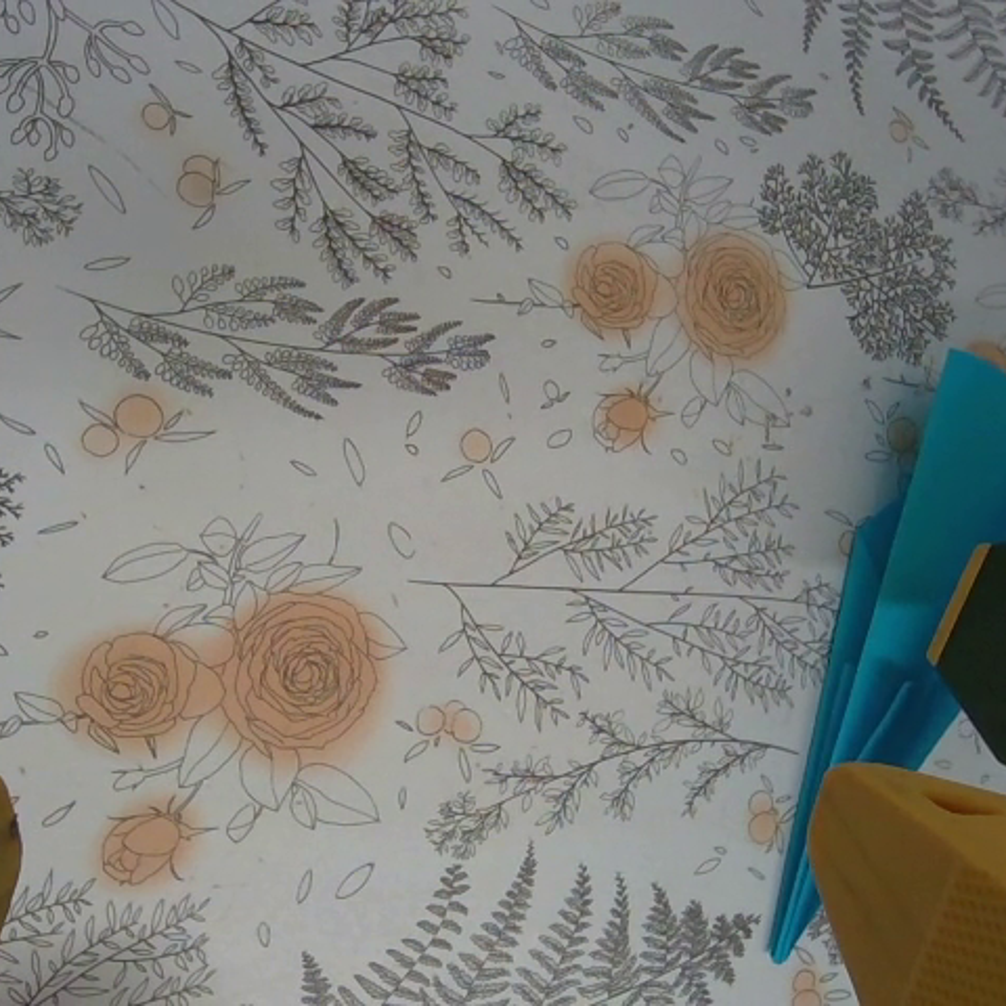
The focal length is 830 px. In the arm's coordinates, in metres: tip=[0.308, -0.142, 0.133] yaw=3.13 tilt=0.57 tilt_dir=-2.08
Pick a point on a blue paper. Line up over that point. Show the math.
Blue paper: pixel (998, 449)
Spot straight below the gripper: (271, 666)
Error right in the picture: about 0.224 m
Error up in the picture: about 0.058 m
Picture right, in the arm's axes = (cos(yaw), sin(yaw)) = (cos(3.13), sin(3.13)) = (-1.000, 0.012)
Picture up, in the arm's axes = (-sin(yaw), cos(yaw)) = (-0.012, -1.000)
Move = error right * picture right + error up * picture up = 0.224 * (-1.000, 0.012) + 0.058 * (-0.012, -1.000) = (-0.225, -0.055) m
Target = tip + move = (0.308, -0.142) + (-0.225, -0.055) = (0.083, -0.197) m
Length of the move = sqrt((-0.225)^2 + (-0.055)^2) = 0.232 m
Lined up to begin with (within 0.02 m)? 0.232 >= 0.02, so no
